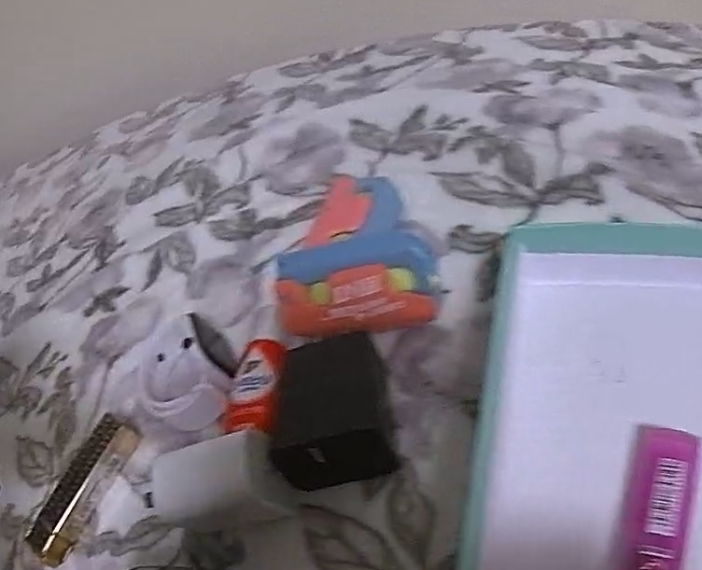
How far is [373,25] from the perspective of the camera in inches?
19.54

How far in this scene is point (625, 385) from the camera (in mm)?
194

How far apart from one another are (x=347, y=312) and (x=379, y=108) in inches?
7.73

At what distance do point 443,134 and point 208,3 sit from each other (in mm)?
337

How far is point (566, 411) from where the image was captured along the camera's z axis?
195 millimetres

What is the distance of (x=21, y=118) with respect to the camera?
68.6cm

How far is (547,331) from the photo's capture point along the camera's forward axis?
0.730 feet

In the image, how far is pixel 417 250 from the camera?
23.7 cm

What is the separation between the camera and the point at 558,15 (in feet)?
1.425

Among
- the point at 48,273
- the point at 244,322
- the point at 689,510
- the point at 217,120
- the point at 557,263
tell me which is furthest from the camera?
the point at 217,120

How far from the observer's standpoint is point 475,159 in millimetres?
320

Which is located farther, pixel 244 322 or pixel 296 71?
pixel 296 71

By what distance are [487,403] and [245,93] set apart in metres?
0.428

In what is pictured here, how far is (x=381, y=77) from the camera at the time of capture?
0.439 m

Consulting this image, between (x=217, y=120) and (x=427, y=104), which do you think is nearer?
(x=427, y=104)

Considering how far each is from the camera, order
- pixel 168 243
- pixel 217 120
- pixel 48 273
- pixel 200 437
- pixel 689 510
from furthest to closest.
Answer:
1. pixel 217 120
2. pixel 48 273
3. pixel 168 243
4. pixel 200 437
5. pixel 689 510

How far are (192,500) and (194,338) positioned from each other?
82 millimetres

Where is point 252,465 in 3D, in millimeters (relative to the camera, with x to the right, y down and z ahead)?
(-35, 60, 187)

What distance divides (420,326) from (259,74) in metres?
0.389

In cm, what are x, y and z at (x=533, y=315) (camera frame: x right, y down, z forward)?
(7.5, 1.1, 23.0)

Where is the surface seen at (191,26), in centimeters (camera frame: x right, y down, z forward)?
(-17.0, -28.0, 54.8)

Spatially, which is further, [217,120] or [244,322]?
[217,120]

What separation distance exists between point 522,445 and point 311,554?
0.088 m
